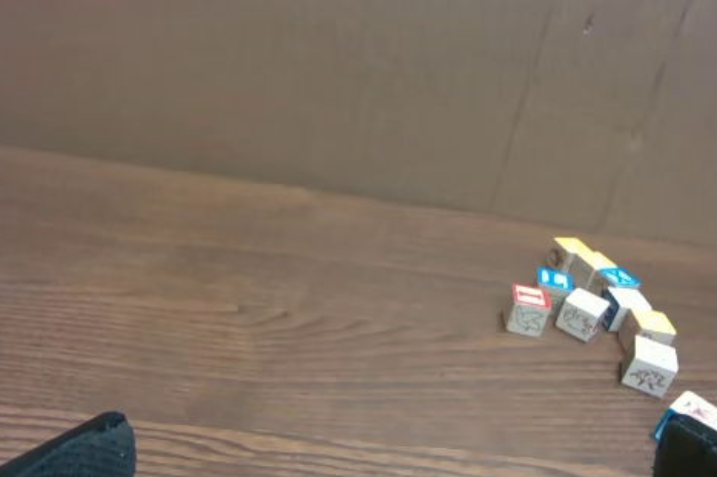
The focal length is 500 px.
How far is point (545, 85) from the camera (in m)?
0.558
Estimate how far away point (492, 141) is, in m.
0.591
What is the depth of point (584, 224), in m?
0.643
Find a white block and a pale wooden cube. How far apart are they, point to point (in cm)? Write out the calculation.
White block: pixel (690, 404), depth: about 32.9 cm
Pale wooden cube: pixel (650, 365), depth: about 36.6 cm
Gap across the image: about 1.9 cm
Depth gap = 36.6 - 32.9 = 3.7 cm
Total distance = sqrt(gap across the image^2 + depth gap^2) = sqrt(1.9^2 + 3.7^2) = 4.2 cm
